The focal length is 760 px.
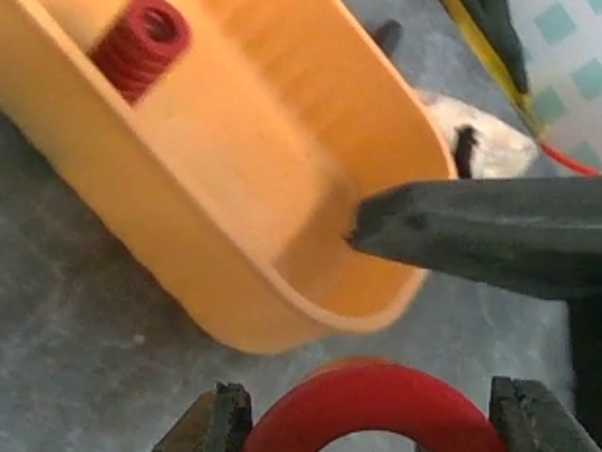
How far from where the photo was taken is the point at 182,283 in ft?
1.004

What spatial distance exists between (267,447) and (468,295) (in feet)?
1.274

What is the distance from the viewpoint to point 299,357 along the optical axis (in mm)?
349

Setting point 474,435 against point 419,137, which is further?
point 419,137

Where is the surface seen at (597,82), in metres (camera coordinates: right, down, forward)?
(0.261, -0.126, 0.642)

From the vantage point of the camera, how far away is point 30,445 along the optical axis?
10.25 inches

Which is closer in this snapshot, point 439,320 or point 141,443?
point 141,443

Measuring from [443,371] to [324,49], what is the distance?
0.182 metres

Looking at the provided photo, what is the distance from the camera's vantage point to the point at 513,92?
2.068 feet

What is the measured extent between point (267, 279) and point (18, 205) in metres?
0.099

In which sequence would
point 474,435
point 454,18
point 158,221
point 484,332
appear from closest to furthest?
point 474,435, point 158,221, point 484,332, point 454,18

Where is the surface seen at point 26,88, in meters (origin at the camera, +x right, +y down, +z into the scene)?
(-0.098, -0.049, 0.281)

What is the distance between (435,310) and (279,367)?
0.401 feet

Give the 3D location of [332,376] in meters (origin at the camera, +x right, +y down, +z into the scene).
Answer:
(0.003, 0.016, 0.080)

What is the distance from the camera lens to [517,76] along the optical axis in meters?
0.630

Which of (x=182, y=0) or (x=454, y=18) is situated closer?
(x=182, y=0)

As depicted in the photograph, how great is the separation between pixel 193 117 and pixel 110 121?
106 mm

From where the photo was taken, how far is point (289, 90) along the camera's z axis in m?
0.407

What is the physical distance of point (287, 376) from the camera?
34.0 centimetres

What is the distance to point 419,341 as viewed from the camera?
40.6cm

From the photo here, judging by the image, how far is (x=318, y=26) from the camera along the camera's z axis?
0.384 metres

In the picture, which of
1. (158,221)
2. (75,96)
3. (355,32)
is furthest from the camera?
(355,32)

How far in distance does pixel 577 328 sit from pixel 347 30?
0.267m
